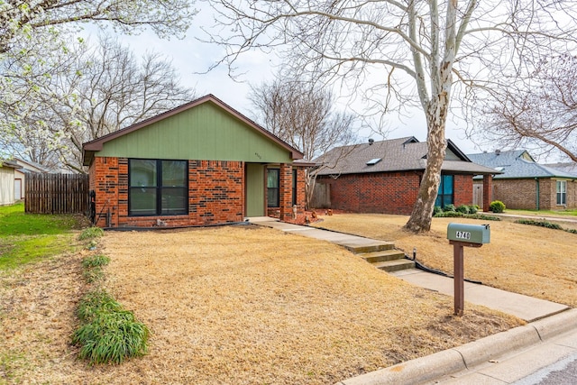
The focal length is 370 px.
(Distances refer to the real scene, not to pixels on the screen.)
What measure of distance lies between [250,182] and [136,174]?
4.72 metres

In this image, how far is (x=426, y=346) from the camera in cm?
371

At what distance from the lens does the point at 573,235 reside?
12.7 meters

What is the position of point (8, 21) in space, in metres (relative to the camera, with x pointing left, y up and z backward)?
(4.02, 2.46, -5.28)

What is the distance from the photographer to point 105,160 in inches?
413

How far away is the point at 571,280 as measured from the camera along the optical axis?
6.91 meters

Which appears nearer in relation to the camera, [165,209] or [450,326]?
[450,326]

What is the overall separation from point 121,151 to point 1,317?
291 inches

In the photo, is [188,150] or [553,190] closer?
[188,150]

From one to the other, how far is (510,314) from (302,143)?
1639 centimetres

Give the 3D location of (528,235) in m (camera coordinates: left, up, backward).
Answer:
(-7.91, -1.42, -12.11)

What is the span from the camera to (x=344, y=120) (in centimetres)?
2223

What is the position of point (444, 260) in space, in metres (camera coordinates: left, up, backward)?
(-3.45, -1.49, -8.11)

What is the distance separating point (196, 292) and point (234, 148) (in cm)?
799

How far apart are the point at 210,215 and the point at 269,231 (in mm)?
2501

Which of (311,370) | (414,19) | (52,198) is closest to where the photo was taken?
(311,370)

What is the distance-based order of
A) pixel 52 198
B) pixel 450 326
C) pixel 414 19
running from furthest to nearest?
pixel 52 198
pixel 414 19
pixel 450 326

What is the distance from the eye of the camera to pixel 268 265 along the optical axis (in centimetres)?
645

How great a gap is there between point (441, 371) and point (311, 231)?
752cm

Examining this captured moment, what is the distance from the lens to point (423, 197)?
11.0 meters

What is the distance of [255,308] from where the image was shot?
4.51m

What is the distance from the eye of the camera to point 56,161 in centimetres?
4253

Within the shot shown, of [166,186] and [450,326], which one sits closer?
[450,326]
